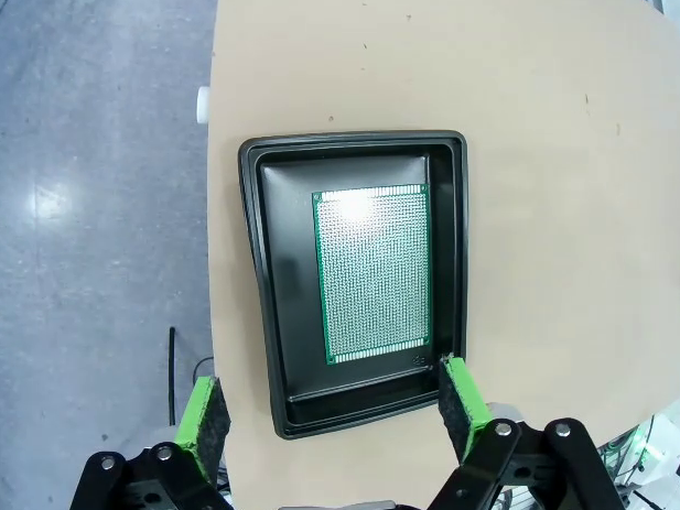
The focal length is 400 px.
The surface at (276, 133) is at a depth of 234 millimetres.
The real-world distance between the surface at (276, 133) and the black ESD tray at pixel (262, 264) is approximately 81 millimetres.
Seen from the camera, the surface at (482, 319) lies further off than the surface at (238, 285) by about 59 millimetres.
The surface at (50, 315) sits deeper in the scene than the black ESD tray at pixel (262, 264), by 751 millimetres.
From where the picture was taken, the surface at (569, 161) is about 304 millimetres away.
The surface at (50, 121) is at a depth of 868 millimetres.
